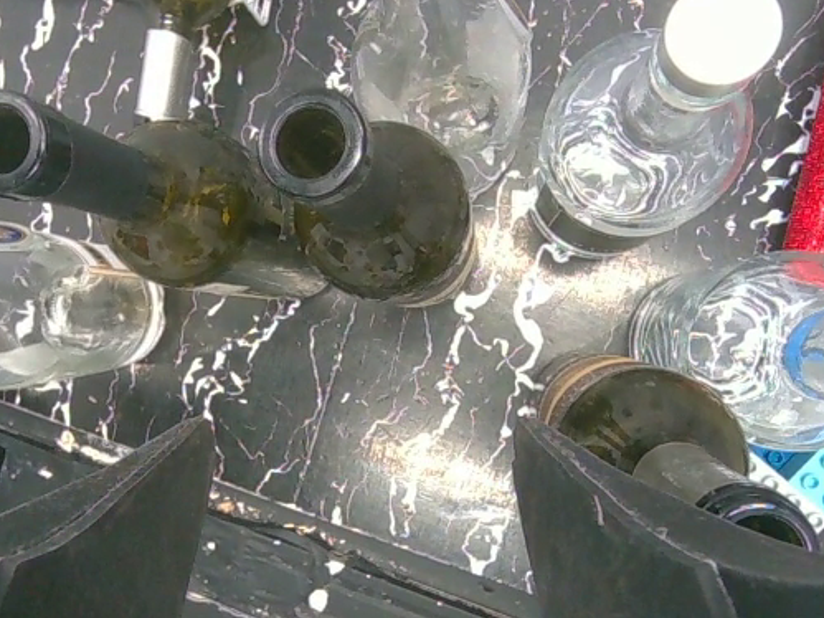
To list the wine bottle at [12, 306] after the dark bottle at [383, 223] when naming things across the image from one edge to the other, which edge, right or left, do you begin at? Right.
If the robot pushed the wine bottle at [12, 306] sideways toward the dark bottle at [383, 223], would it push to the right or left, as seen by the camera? Right.
